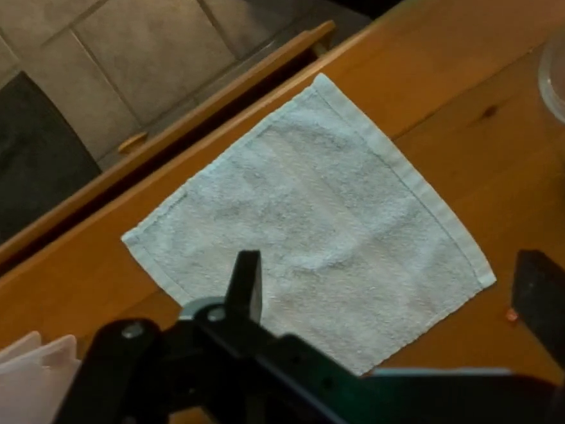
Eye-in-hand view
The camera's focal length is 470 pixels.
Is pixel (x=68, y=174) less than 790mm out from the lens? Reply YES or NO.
NO.
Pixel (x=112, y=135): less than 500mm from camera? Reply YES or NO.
NO.
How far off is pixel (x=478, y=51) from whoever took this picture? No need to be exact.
It's roughly 365mm from the lens.
